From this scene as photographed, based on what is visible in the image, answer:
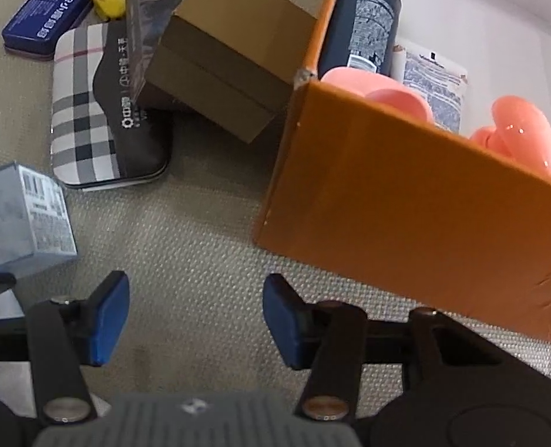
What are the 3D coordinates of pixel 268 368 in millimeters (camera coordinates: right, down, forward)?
(-2, 62, 180)

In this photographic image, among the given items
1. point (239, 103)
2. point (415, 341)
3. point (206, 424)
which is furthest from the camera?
point (239, 103)

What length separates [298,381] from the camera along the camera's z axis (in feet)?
0.605

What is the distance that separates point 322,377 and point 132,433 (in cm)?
3.3

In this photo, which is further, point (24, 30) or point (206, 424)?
point (24, 30)

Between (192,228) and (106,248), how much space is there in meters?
0.042

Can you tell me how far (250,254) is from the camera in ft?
0.653

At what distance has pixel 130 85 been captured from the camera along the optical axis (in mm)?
201

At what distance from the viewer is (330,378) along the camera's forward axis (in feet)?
0.233

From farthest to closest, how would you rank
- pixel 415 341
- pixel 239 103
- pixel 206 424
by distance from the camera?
pixel 239 103 > pixel 415 341 > pixel 206 424

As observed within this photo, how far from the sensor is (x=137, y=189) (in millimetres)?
207

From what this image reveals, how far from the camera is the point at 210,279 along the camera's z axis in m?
0.192

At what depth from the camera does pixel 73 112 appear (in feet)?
0.666

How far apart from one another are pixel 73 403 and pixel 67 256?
0.456 ft

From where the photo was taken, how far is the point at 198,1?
157 mm

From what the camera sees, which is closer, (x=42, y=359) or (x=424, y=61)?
(x=42, y=359)

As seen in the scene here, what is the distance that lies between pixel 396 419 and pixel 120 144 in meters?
0.182

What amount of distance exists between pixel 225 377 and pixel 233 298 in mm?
35

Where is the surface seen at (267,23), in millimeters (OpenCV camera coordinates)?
(-2, -82, 168)

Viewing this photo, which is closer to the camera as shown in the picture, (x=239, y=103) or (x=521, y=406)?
(x=521, y=406)

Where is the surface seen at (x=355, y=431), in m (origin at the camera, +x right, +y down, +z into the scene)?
(0.012, 0.030, 0.058)

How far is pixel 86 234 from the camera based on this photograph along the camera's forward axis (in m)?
0.195

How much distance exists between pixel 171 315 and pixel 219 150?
0.288 feet
